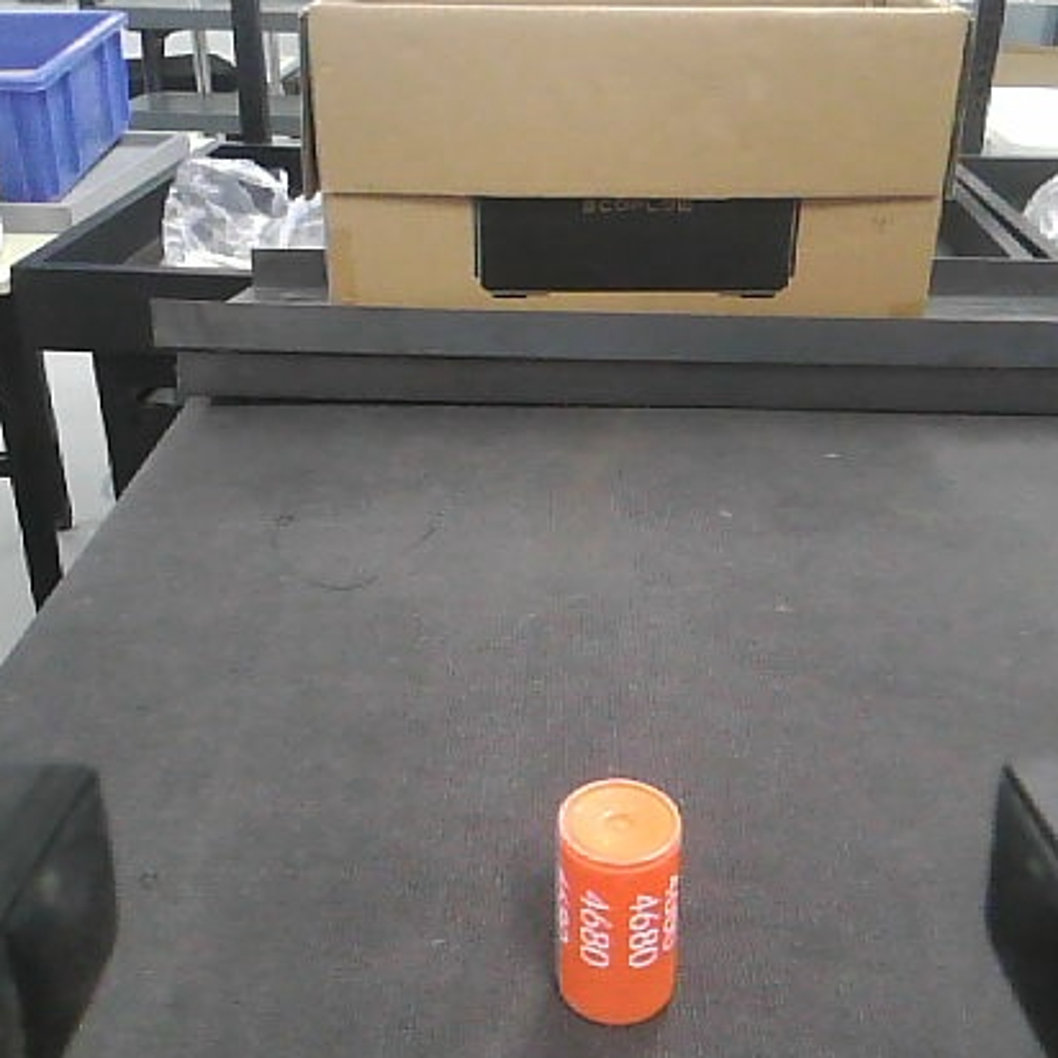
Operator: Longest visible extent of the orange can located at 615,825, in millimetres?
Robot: 88 millimetres
